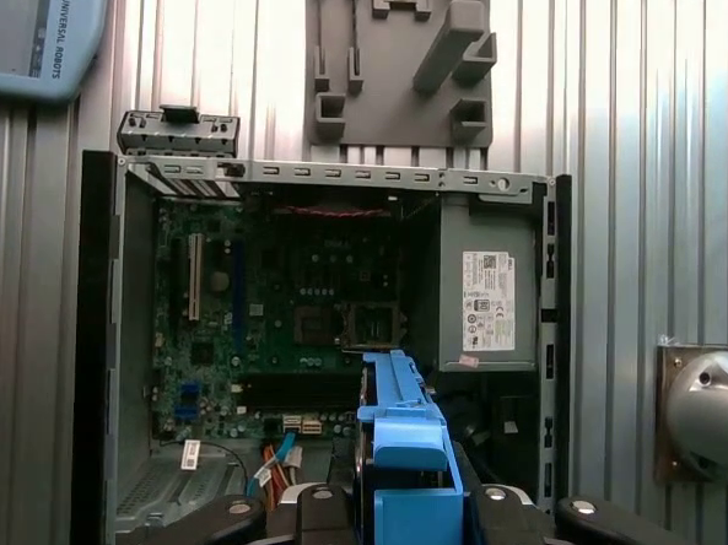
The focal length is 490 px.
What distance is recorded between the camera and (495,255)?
382 mm

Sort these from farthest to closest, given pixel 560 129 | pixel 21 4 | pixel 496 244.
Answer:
pixel 560 129, pixel 21 4, pixel 496 244

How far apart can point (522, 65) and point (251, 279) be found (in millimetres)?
394

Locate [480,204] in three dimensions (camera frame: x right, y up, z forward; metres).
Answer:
(0.090, 0.053, 0.374)

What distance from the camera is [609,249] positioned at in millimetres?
566

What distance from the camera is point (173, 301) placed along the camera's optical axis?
0.48 m

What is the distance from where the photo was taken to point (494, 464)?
0.48 metres

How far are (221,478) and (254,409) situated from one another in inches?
2.80

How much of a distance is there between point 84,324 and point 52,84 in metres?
0.28

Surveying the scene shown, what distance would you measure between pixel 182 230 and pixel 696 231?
1.953 ft

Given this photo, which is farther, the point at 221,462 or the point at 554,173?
the point at 554,173

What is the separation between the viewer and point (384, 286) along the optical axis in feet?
1.67

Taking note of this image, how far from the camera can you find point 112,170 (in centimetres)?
33.6

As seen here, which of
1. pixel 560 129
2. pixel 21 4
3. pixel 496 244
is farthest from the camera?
pixel 560 129

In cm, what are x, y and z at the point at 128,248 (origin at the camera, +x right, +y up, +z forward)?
(-17.7, 1.8, 36.6)

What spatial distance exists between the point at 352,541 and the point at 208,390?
43.3 cm

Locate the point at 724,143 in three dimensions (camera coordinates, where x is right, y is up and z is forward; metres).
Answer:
(0.448, 0.161, 0.589)

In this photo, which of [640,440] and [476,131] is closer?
[476,131]

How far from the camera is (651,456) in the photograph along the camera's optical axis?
56.5cm

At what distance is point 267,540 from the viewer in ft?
0.32

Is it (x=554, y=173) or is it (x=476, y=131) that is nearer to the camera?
(x=476, y=131)

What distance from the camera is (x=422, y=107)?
0.54 m

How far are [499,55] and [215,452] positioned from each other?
1.742 ft
